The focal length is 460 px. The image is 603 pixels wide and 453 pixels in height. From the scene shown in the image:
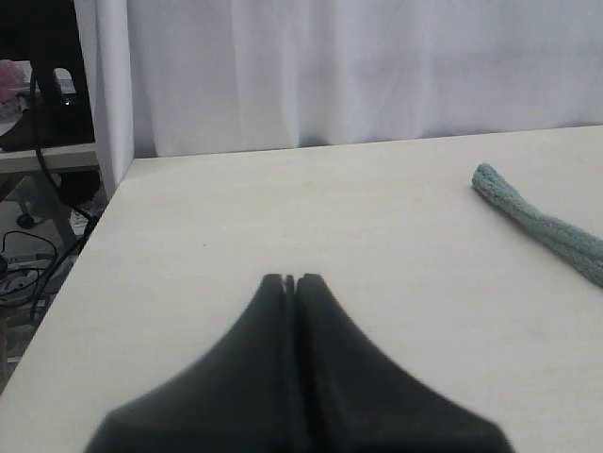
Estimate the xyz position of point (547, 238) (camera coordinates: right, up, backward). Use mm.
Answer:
(230, -30, -434)

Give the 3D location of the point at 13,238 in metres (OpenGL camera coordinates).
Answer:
(-0.883, -0.101, -1.447)

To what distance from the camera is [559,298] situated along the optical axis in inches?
14.99

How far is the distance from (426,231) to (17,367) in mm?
384

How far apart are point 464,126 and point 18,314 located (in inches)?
41.08

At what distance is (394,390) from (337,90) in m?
0.62

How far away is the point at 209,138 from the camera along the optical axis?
68.4 centimetres

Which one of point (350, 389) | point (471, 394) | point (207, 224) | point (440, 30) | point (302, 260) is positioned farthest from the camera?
point (440, 30)

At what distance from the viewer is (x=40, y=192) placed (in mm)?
861

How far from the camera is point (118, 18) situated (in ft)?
1.90

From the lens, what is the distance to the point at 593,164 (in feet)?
1.92

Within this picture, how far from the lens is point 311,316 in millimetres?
93

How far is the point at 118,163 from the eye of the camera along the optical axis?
2.125ft

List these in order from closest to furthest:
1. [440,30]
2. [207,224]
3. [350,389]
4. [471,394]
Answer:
[350,389]
[471,394]
[207,224]
[440,30]

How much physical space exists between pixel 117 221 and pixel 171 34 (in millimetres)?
254

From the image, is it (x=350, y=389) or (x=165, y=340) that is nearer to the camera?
(x=350, y=389)

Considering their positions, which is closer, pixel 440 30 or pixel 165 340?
pixel 165 340

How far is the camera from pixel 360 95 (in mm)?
661

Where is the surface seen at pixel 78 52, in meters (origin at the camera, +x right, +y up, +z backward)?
(-0.332, 0.230, -0.703)

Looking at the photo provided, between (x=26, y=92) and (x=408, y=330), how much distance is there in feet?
2.98

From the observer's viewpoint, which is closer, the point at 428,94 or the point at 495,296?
the point at 495,296

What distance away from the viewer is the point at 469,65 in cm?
64.6

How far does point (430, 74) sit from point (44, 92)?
625mm
